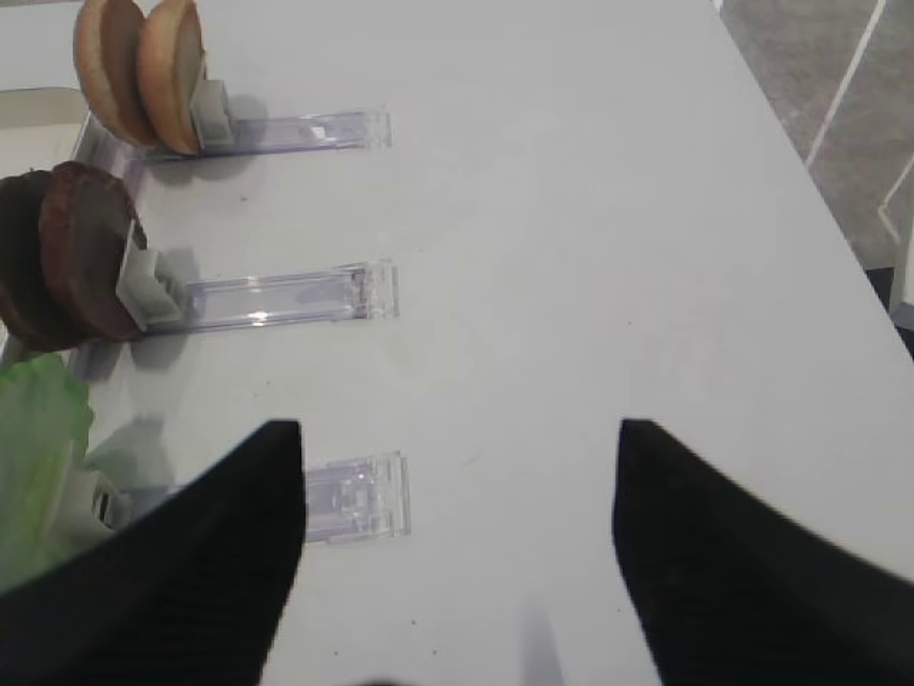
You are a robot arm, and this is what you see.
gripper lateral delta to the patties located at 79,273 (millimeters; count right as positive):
-173
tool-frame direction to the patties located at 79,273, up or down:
down
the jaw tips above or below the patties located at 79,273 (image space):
below
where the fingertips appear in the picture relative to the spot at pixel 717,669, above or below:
above
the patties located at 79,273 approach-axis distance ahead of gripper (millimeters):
204
